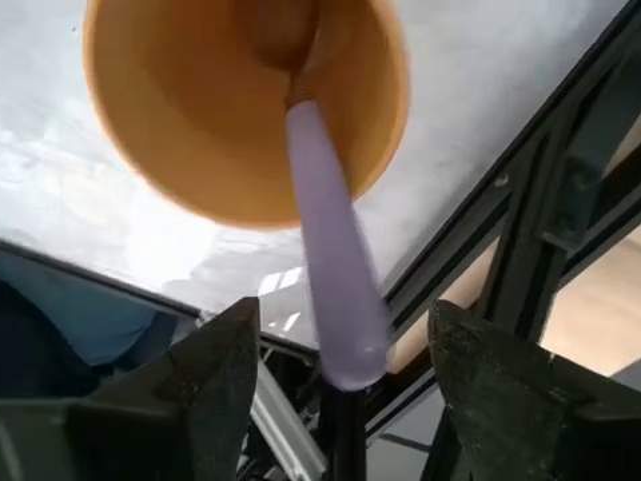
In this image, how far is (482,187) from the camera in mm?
228

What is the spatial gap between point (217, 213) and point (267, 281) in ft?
0.581

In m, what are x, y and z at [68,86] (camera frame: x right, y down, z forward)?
(-0.130, -0.079, 0.218)

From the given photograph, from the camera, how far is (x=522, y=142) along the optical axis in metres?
0.207

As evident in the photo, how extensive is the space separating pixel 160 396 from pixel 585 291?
0.274 meters

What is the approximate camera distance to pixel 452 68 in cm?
19.5

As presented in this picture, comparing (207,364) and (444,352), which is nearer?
(207,364)

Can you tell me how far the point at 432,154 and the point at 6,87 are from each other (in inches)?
8.88

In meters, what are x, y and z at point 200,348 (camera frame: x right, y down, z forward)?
(-0.021, 0.019, 0.075)

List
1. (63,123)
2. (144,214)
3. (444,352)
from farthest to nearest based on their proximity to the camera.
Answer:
1. (144,214)
2. (63,123)
3. (444,352)

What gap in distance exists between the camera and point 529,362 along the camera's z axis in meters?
0.072

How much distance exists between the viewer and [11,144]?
246 millimetres

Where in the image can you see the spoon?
(331, 247)

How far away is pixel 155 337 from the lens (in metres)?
0.625

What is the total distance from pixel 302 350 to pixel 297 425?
0.247 feet

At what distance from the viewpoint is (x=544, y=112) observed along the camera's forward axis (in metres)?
0.199

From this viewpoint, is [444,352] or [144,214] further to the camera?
[144,214]

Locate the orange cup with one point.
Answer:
(241,99)

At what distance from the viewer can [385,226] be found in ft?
0.837
